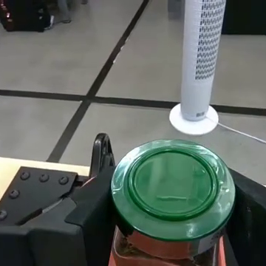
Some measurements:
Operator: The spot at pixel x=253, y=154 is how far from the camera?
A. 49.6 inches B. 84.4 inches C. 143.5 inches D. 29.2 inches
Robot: A
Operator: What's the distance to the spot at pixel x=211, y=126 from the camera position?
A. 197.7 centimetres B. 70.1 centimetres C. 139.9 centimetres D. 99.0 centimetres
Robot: C
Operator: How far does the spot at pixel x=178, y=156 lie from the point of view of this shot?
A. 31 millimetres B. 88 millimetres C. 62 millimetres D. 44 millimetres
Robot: B
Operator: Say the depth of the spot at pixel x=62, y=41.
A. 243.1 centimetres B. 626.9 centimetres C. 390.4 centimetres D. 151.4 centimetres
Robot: A
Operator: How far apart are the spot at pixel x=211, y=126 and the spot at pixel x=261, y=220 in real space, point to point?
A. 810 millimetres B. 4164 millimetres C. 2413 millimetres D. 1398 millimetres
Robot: D
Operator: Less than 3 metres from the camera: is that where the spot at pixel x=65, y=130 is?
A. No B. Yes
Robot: B
